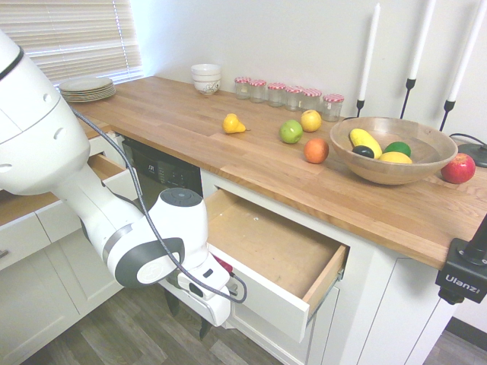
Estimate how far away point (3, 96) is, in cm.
25.1
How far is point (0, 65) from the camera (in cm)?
24.8
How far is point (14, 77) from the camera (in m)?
0.26
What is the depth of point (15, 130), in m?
0.26
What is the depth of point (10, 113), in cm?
25.7
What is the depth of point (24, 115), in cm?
26.5
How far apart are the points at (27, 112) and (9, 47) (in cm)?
5.7
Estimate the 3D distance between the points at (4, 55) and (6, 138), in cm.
7.0
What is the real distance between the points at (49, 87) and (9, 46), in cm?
4.4
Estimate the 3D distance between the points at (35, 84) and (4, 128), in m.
0.05
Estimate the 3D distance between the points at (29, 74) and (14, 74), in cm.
1.4
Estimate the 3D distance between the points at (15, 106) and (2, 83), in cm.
2.0
